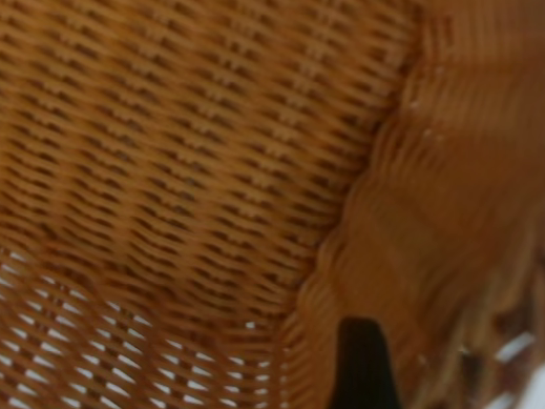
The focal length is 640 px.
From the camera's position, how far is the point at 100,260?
0.224 meters

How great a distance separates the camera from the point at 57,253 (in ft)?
0.733

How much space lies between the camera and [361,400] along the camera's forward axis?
0.095 m

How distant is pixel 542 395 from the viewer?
0.755 feet
